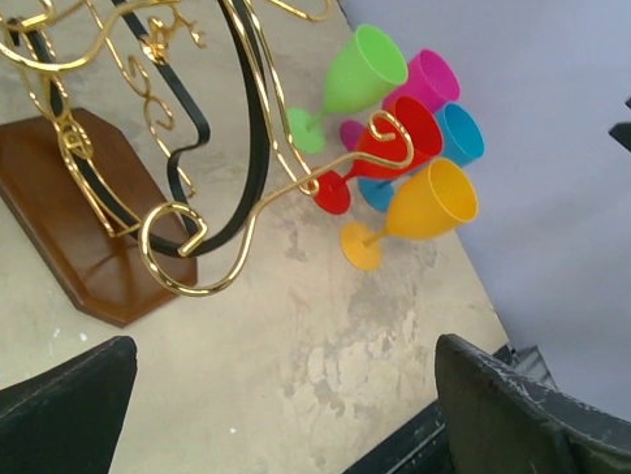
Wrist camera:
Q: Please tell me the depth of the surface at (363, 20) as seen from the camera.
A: Around 98.0 cm.
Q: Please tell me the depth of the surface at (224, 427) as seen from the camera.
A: It's 47.8 cm away.
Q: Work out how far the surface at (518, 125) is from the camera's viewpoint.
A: I'd estimate 80.9 cm.
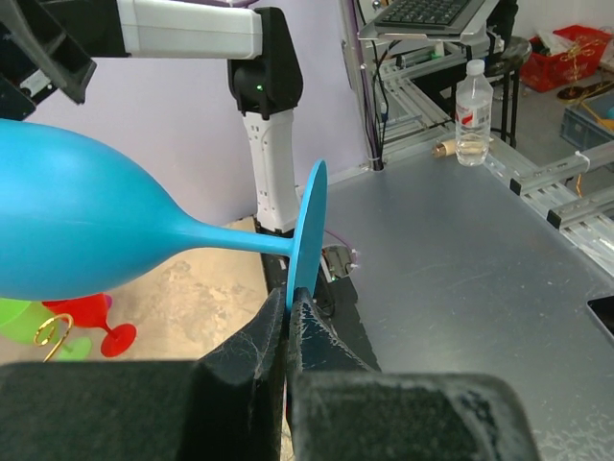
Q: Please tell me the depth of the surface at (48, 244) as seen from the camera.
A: Around 13.9 cm.
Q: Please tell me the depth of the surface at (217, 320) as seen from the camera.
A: It's 72.6 cm away.
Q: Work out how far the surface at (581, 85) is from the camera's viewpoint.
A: I'd estimate 232.7 cm.
